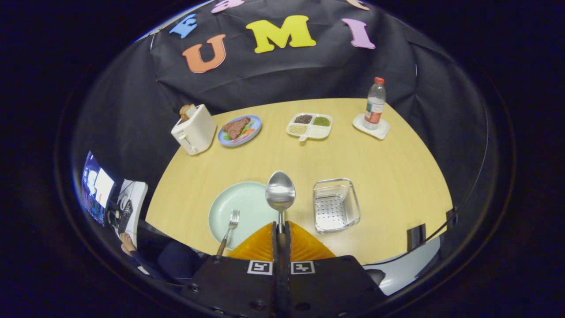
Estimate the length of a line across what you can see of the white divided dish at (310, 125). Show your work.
Actual span ≈ 16.1 cm
Edges: (287, 126), (331, 128)
Span in the image = √((331 - 287)² + (128 - 126)²) = 44 px
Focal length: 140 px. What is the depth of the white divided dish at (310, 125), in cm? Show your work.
Distance from the camera = focal length · actual span / span in the image = 140 · 16.1 / 44 = 51.2 cm
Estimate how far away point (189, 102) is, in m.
0.773
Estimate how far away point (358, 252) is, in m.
0.216
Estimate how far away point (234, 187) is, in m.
0.358
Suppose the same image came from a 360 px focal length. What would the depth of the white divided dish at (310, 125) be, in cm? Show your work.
Distance from the camera = focal length · actual span / span in the image = 360 · 16.1 / 44 = 131.7 cm
